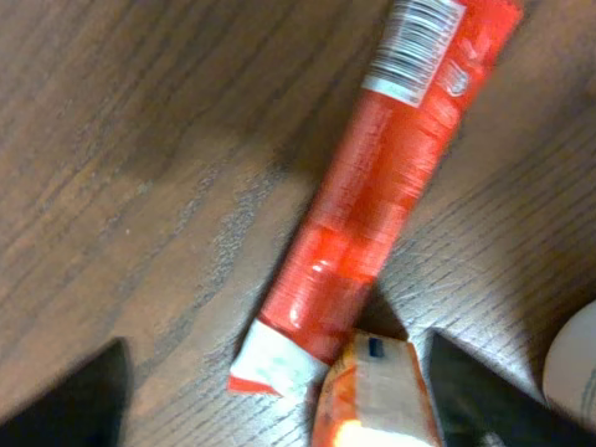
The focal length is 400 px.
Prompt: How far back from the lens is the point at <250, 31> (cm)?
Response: 12.8 cm

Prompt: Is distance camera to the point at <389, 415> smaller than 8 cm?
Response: no

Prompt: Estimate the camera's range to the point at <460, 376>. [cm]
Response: 7.6 cm

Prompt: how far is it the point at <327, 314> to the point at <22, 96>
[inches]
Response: 5.2 in

